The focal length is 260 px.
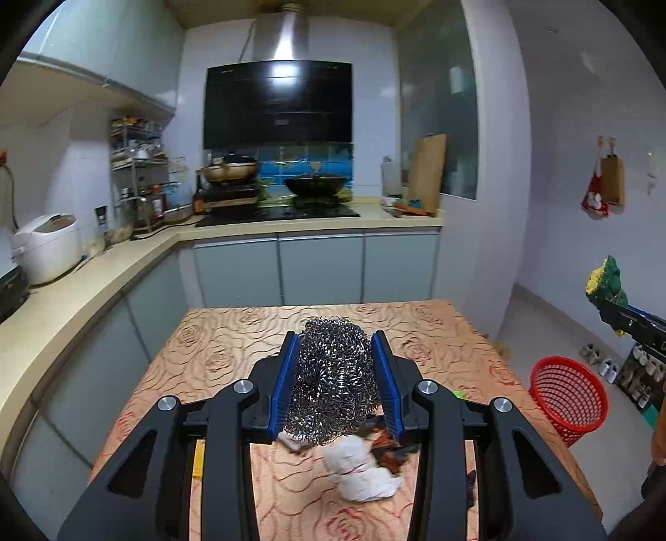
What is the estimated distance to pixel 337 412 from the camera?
0.108 metres

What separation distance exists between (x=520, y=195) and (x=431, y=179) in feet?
1.419

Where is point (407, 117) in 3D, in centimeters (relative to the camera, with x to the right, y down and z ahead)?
(45.3, -96.4, 129.2)

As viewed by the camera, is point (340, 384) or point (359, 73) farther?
point (359, 73)

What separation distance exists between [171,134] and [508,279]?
79.21 inches

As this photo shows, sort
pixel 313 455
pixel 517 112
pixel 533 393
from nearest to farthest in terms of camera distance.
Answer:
pixel 313 455
pixel 533 393
pixel 517 112

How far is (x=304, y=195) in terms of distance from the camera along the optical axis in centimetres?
119.2

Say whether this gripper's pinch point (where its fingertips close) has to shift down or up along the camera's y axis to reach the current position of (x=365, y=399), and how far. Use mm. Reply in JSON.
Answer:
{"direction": "down", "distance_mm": 23}

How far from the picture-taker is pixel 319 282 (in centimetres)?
111.7

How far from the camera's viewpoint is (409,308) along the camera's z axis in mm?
578

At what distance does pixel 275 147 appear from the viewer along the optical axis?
134.8 centimetres

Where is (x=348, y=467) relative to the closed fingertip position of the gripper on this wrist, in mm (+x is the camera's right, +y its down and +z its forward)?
(16, 167, 87)

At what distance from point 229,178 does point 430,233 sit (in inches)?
38.06

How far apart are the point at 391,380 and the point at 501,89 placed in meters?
1.170

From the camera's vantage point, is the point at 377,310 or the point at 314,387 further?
the point at 377,310

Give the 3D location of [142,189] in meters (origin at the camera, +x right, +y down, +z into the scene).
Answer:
(-0.949, -0.437, 0.963)

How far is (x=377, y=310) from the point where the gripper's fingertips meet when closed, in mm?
460

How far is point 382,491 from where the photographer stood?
18.7 cm

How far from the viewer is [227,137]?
1174 mm

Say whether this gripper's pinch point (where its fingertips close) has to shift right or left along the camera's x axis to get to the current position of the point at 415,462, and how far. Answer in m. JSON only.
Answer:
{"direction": "right", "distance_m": 0.100}

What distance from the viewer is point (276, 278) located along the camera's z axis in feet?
3.514

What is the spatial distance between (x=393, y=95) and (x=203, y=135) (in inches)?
46.92

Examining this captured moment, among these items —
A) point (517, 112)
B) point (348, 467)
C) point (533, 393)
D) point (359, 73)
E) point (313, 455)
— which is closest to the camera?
point (348, 467)

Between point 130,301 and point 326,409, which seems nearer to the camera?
point 326,409

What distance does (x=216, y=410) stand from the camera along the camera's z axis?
6.2cm

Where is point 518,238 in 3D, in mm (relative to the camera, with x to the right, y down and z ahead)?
(832, -171, 925)

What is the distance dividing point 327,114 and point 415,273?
0.990m
